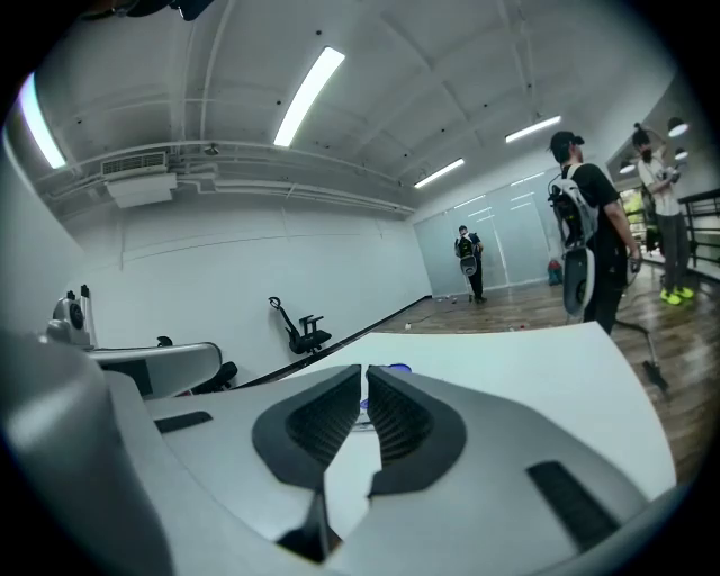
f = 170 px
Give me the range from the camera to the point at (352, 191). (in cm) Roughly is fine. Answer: Approx. 350 cm
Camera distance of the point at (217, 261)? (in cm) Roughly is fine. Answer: Approx. 198 cm
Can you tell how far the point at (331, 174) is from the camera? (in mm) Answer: Approx. 3210 mm
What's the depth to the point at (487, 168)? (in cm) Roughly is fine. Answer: Approx. 304 cm
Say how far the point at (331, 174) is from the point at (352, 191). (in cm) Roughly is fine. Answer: Approx. 59 cm
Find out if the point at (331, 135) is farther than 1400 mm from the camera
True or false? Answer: True
